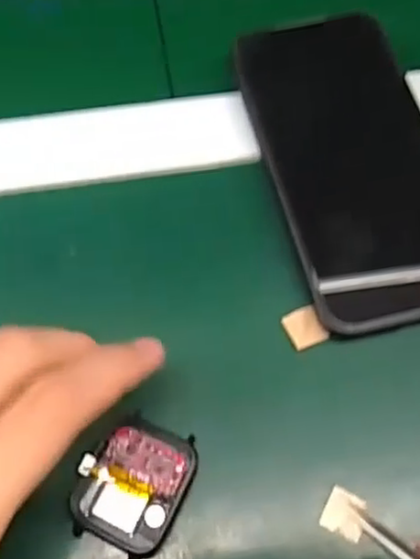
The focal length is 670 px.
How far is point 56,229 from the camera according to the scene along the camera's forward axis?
0.995 ft

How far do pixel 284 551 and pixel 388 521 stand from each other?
4.1 centimetres

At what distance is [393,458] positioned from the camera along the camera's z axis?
264 mm

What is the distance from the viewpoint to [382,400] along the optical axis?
273 millimetres

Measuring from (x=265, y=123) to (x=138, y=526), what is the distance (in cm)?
18.3

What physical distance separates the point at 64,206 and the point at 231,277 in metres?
0.085

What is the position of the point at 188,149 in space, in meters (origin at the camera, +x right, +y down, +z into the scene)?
(-0.010, -0.063, 0.322)

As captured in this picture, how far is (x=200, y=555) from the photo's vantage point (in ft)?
0.806

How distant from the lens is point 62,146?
320 mm

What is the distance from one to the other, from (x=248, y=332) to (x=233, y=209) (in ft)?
0.197

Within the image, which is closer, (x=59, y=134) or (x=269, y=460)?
(x=269, y=460)

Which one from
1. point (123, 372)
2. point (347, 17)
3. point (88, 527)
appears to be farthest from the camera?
point (347, 17)

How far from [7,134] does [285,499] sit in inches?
8.26

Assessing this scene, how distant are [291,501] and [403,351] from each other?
0.076 m

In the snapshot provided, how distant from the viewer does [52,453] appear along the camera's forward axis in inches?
7.75

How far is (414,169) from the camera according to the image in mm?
303

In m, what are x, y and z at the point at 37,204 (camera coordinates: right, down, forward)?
(-0.080, -0.035, 0.306)

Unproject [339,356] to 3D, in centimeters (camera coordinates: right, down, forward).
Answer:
(5.3, 3.2, 27.9)

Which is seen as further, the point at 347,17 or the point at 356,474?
the point at 347,17

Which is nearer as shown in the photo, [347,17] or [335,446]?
[335,446]

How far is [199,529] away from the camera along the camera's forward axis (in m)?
0.250

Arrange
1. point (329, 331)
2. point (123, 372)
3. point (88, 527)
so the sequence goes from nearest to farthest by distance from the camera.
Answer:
1. point (123, 372)
2. point (88, 527)
3. point (329, 331)

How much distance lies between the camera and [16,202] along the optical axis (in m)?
0.306
